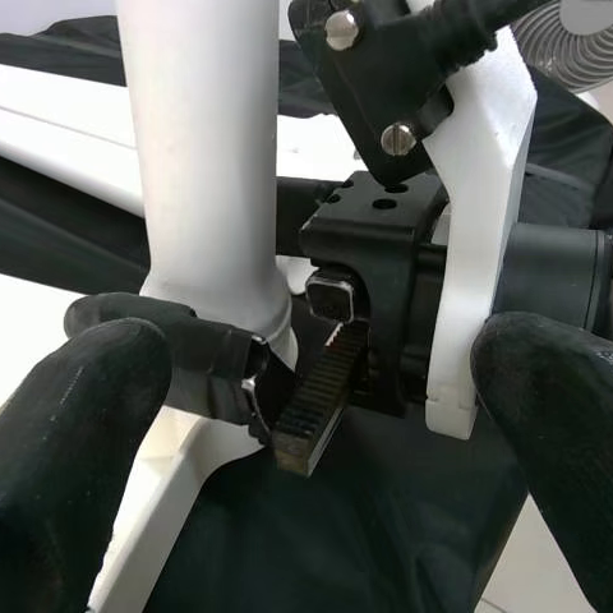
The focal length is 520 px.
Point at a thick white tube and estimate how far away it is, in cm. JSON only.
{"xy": [199, 56], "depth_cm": 11.7}
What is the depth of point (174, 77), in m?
0.121
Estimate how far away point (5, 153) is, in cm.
32.4
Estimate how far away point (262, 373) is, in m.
0.112
